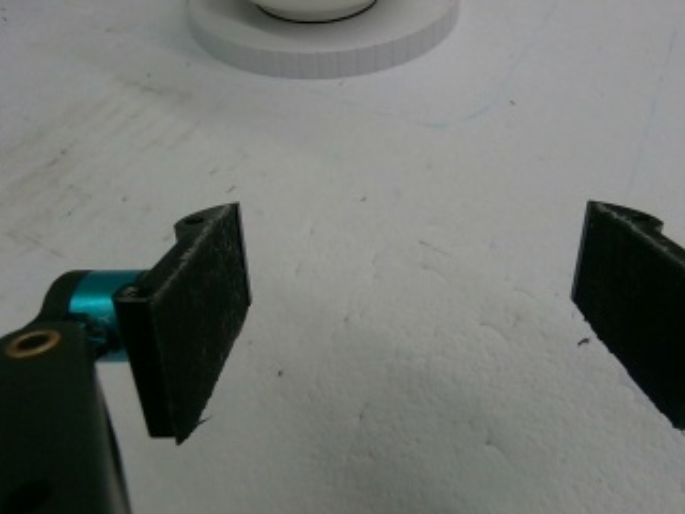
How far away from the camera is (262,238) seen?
7.19 inches

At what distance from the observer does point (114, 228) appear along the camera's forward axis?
19.1cm

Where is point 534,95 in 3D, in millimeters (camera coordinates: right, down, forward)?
(97, -81, 227)

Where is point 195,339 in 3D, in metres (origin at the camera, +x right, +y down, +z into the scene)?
(-0.026, 0.015, 0.085)

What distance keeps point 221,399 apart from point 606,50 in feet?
0.87

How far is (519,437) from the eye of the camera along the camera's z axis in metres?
0.13

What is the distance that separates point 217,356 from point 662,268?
0.09 meters

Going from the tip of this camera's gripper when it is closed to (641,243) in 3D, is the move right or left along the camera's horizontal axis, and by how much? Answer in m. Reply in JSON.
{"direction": "right", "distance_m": 0.040}

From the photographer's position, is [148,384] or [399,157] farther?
[399,157]

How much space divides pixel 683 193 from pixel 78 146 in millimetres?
268

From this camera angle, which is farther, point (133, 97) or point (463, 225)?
point (133, 97)

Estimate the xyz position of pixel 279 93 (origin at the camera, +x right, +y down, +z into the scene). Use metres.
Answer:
(-0.032, -0.084, 0.240)

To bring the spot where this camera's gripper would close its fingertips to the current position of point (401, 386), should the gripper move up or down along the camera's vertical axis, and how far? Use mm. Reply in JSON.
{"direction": "down", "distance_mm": 34}

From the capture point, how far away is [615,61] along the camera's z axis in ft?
0.79

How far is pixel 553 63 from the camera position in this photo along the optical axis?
0.798ft

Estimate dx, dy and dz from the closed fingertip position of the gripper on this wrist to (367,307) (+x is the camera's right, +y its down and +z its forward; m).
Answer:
(-0.008, 0.011, 0.050)

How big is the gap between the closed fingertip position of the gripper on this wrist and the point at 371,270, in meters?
0.06

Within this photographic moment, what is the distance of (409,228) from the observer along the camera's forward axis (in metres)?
0.18

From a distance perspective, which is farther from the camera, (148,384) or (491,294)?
(491,294)

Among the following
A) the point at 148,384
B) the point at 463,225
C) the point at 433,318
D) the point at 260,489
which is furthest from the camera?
the point at 463,225

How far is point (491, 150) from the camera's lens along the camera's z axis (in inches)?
8.04

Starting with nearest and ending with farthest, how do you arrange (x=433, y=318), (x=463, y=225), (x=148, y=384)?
(x=148, y=384) → (x=433, y=318) → (x=463, y=225)

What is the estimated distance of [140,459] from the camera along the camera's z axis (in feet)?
0.45

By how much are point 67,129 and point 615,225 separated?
24.1 cm

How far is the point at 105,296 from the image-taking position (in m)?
0.08

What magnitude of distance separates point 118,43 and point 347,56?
5.52 inches

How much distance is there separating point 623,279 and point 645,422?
0.227 feet
